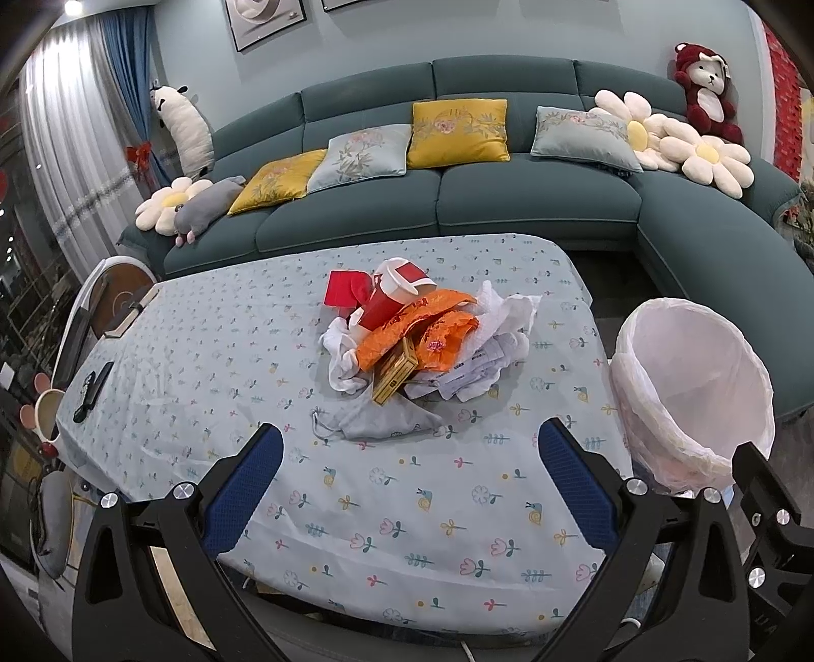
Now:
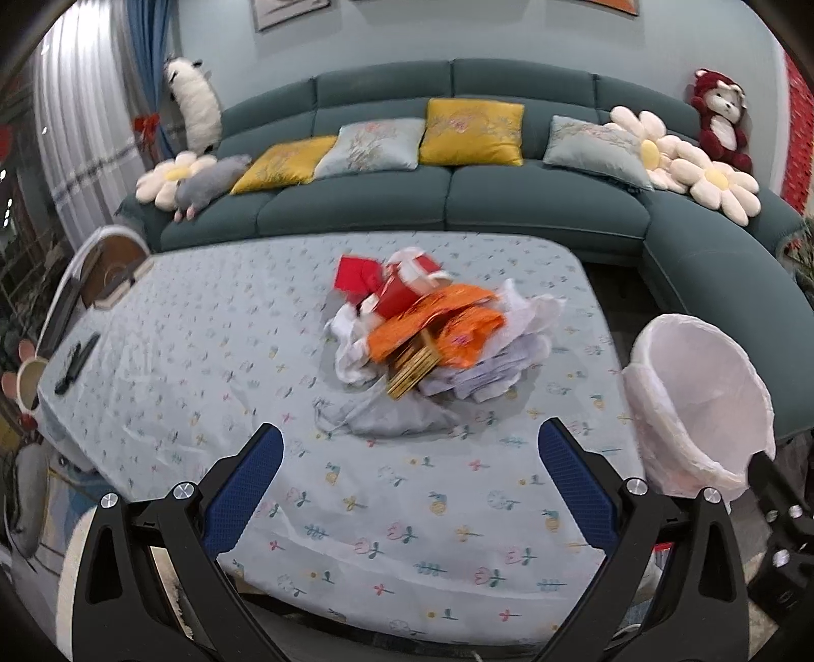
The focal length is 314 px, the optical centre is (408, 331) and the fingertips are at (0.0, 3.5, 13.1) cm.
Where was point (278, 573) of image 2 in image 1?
[284, 569]
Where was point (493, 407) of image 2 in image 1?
[476, 406]
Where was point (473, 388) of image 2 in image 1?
[456, 389]
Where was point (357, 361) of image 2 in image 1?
[349, 371]
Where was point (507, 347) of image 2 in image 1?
[482, 348]
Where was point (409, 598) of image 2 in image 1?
[400, 588]
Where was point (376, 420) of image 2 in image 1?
[366, 425]
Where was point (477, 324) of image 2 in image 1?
[451, 329]
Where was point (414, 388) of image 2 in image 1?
[398, 392]
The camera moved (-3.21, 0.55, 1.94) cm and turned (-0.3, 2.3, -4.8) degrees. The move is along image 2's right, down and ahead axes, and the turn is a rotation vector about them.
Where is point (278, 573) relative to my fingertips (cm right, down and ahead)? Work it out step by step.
In image 1: (284, 569)
Lens distortion: too large to triangulate
Depth by eye ~ 18.5 cm
Right of the camera ~ -10.7 cm
Down from the camera ~ 20.1 cm
From the fingertips = (right, down, depth) - fingertips = (-10.7, 20.1, 18.5) - (0.0, 3.5, 13.1) = (-10.7, 16.6, 5.4) cm
Between the fingers? no
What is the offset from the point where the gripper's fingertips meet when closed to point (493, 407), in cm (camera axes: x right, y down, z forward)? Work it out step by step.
In image 1: (476, 406)
Lens distortion: small
With the camera's turn undone = (476, 406) rotated by (0.3, -2.3, 4.8) degrees = (456, 409)
Disparity in x = 456 - 493 = -37 px
Pixels from centre = 456 - 408 = 48 px
Depth = (focal length * move right - pixels from centre * move ahead) / disparity = (314 * (-3.21) - 48 * 1.94) / (-37) = (-1007.94 - 93.12) / (-37) = -1101.06 / (-37) = 29.8 cm
Right of the camera ~ 8.5 cm
Down from the camera ~ 7.5 cm
From the fingertips = (right, down, depth) - fingertips = (8.5, 7.5, 29.8) - (0.0, 3.5, 13.1) = (8.5, 4.0, 16.7) cm
Between the fingers? no
